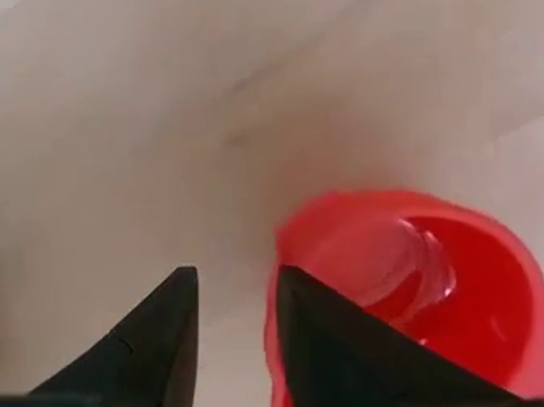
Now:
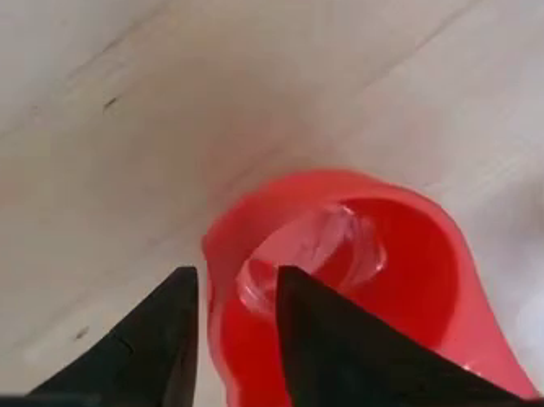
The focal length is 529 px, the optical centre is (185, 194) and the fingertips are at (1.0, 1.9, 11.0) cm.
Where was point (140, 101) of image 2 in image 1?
[263, 138]
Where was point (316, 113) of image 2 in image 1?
[433, 165]
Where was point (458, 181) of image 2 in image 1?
out of view
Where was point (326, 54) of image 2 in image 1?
[451, 109]
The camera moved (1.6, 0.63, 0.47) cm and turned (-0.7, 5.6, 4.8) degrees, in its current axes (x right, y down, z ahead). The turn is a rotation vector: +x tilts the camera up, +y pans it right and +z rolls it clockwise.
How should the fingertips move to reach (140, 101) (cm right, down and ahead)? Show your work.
Match in image 1: (263, 138)
Lens distortion: small
Without the rotation = (263, 138) rotated by (0.7, -5.6, -4.8) degrees = (206, 128)
Parallax in x = 206 − 140 = 66 px
Pixels from centre = 206 − 185 = 21 px
Depth = (focal length × move right − pixels from centre × move ahead) / parallax = (529 × 1.6 − 21 × 0.47) / 66 = (846.4 − 9.87) / 66 = 836.53 / 66 = 12.7 cm
Right of the camera = (x − centre x) × depth / focal length = (140 − 185) × 12.7 / 529 = -1.1 cm
Down from the camera = (y − centre y) × depth / focal length = (101 − 194) × 12.7 / 529 = -2.2 cm
Offset = (right, down, depth) − fingertips = (-1.1, -2.2, 12.7) − (1.0, 1.9, 11.0) = (-2.1, -4.1, 1.7) cm
Between the fingers? no
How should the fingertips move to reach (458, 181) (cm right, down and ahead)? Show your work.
Match in image 1: out of view, so can't triangulate
Estimated depth ≈ 14.3 cm
Right of the camera = (x − centre x) × depth / focal length = (458 − 185) × 14.3 / 529 = 7.4 cm
Down from the camera = (y − centre y) × depth / focal length = (181 − 194) × 14.3 / 529 = -0.4 cm
Offset = (right, down, depth) − fingertips = (7.4, -0.4, 14.3) − (1.0, 1.9, 11.0) = (6.4, -2.3, 3.3) cm
Between the fingers? no
